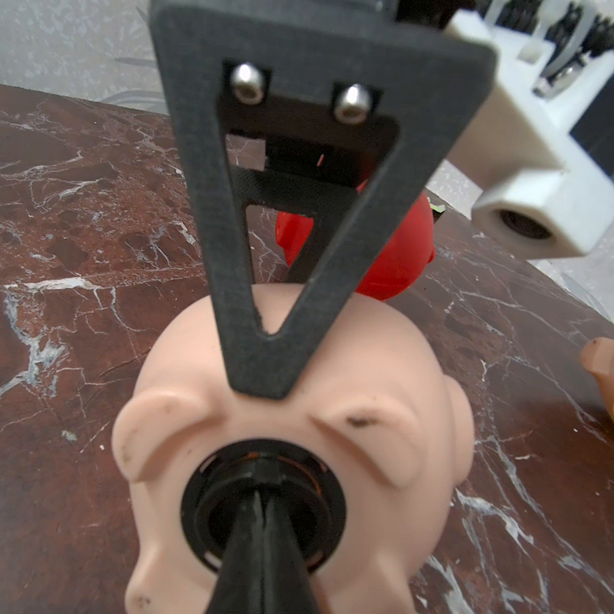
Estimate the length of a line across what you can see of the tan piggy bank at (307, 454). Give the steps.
Actual span ≈ 10.1 cm
Endpoints: (113, 454), (472, 454)
Apparent span = 472 - 113 = 359 px
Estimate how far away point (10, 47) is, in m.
0.482
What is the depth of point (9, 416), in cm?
16.0
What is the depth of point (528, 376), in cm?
29.4
